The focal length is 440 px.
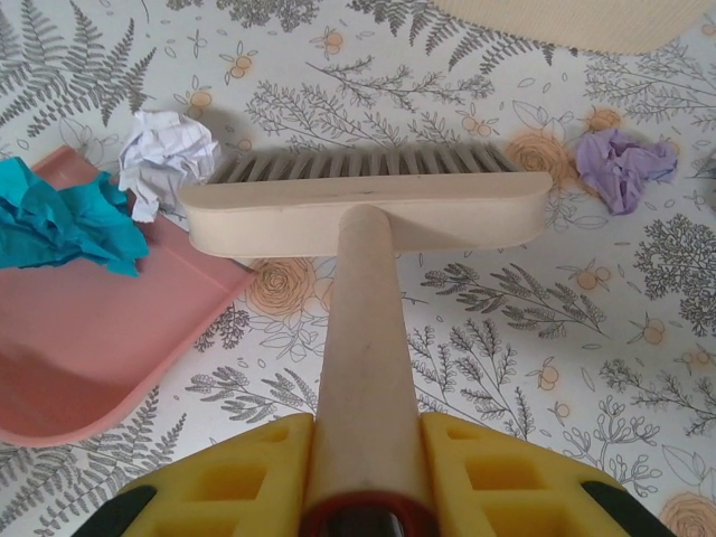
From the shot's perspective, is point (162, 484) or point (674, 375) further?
point (674, 375)

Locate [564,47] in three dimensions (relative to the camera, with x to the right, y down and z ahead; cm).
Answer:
(13.6, -14.8, 29.0)

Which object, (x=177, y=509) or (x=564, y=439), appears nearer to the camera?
(x=177, y=509)

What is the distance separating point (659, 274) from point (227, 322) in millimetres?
255

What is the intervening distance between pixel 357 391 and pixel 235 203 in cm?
10.9

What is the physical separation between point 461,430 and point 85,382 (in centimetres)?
22.1

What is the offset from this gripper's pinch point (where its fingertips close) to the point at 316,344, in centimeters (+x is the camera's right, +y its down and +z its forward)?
(-2.6, 0.7, 15.2)

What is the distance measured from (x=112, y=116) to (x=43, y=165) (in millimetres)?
50

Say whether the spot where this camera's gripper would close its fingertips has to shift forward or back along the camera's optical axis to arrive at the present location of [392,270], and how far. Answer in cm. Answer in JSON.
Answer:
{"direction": "forward", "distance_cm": 4.2}

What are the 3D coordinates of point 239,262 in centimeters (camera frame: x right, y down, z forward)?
(-7.0, -0.3, 25.3)

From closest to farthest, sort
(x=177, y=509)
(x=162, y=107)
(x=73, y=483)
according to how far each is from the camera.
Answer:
(x=177, y=509)
(x=73, y=483)
(x=162, y=107)

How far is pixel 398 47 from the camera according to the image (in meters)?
0.287

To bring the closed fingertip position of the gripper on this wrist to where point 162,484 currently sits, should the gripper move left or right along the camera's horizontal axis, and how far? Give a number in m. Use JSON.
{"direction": "left", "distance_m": 0.032}

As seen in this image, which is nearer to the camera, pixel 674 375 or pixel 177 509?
pixel 177 509

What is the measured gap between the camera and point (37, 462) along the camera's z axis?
0.228m

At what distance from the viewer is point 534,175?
0.593 ft

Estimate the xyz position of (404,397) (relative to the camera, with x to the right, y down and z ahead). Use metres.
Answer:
(0.009, 0.027, 0.090)

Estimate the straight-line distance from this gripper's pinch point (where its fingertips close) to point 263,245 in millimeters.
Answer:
103

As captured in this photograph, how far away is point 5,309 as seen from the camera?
0.237 m

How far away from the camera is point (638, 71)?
288 millimetres

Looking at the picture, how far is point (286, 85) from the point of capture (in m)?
0.279

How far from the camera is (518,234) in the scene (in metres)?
0.176

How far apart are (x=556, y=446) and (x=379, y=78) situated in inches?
9.59

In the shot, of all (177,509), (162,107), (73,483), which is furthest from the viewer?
(162,107)

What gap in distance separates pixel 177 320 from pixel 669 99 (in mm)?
339

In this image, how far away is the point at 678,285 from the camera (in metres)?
0.257

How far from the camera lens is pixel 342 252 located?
146mm
